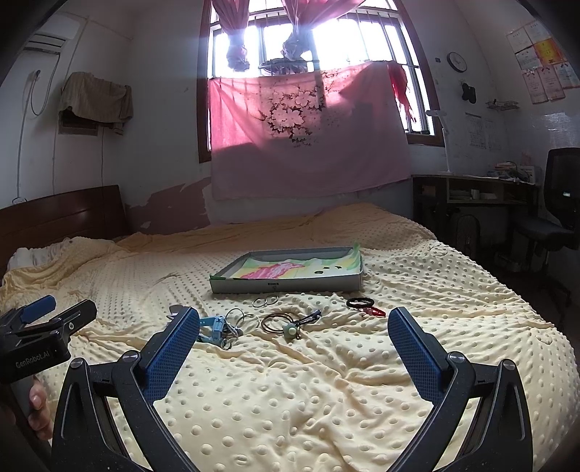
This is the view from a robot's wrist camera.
Q: Who's closer to the camera, the green bead seen at 290,331 or the desk seen at 475,192?
A: Looks like the green bead.
Q: Is the surface at 136,104 less than 3 meters from the camera?
A: yep
Q: What is the depth value of the surface at 239,249 (m)?
A: Looks like 1.02 meters.
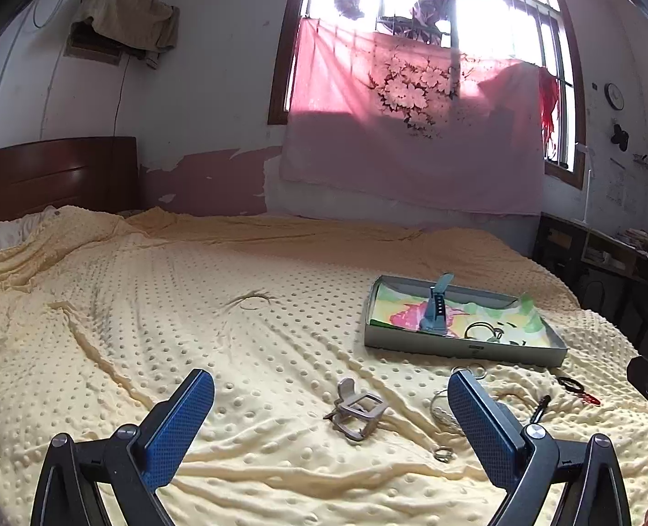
Q: Who's closer to the camera, the blue-grey watch seen at 436,310 or the surface at 341,511?
A: Looks like the surface at 341,511.
Q: Is the surface at 485,328 less than 0.92 meters from the camera?
A: yep
Q: What is the depth value of the dotted yellow bedspread seen at 199,303 (m)?
A: Looks like 0.47 meters.
